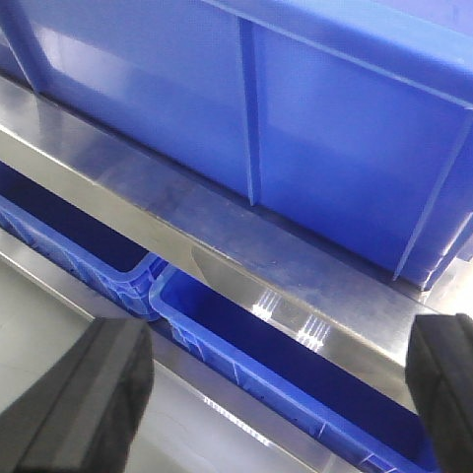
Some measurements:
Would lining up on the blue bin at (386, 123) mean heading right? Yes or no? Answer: yes
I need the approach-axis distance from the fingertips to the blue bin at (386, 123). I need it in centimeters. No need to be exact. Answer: 11 centimeters ahead.
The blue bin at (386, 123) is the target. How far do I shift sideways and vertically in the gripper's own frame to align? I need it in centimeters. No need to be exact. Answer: It's 4 centimeters to the right and 4 centimeters up.
